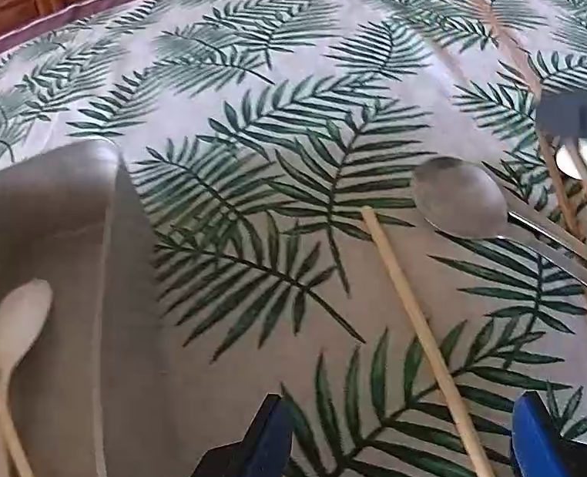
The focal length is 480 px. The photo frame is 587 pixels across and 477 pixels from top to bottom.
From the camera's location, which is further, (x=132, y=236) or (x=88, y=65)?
(x=88, y=65)

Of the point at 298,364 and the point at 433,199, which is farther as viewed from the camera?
the point at 433,199

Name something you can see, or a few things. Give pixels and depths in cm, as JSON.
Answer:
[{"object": "metal spoon", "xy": [463, 203], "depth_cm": 21.8}, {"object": "worktop", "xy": [266, 68], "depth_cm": 33.5}]

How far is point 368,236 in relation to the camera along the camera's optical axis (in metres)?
0.21

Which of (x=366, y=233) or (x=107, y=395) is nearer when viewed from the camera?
(x=107, y=395)

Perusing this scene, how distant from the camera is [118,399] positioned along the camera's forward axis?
129mm

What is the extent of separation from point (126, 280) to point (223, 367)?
0.05 m

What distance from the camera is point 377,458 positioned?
0.15 metres

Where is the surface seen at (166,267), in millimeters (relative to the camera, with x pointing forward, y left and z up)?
(219, 61, -12)

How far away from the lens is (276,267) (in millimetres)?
209

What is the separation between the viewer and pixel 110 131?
0.31 meters

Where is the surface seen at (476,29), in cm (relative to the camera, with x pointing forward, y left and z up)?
(36.0, -14.8, 18.5)

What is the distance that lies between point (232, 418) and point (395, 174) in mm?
146

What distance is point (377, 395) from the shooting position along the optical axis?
0.532 ft

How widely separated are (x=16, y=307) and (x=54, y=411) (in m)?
0.06

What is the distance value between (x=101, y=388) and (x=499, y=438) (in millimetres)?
131

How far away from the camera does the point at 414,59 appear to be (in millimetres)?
325

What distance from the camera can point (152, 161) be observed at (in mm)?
276
